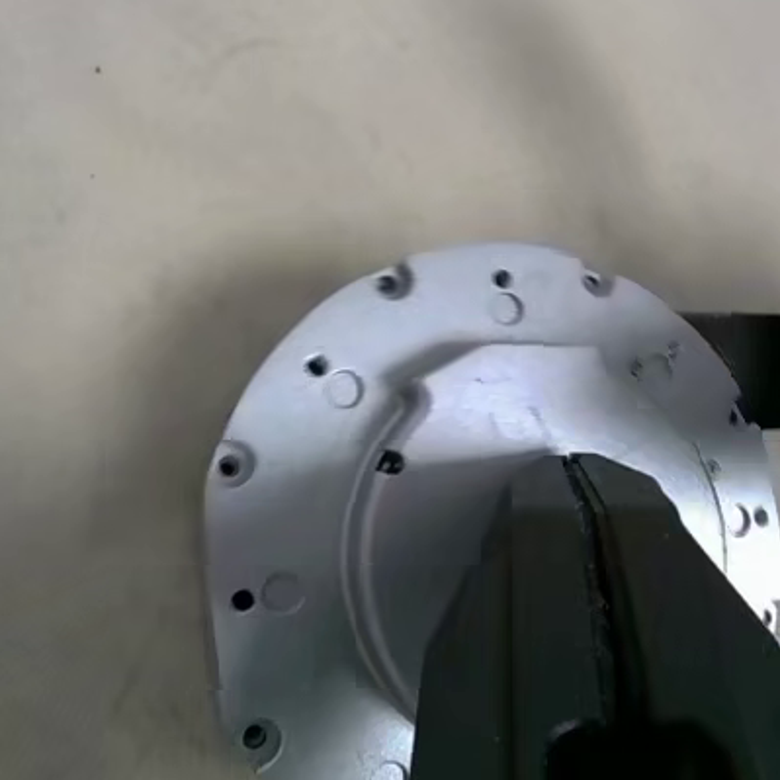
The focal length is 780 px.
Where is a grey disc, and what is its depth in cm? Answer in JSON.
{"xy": [474, 360], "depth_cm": 11.3}
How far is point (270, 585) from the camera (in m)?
0.102
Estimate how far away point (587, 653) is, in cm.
6.2
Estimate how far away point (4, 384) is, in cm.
11.5
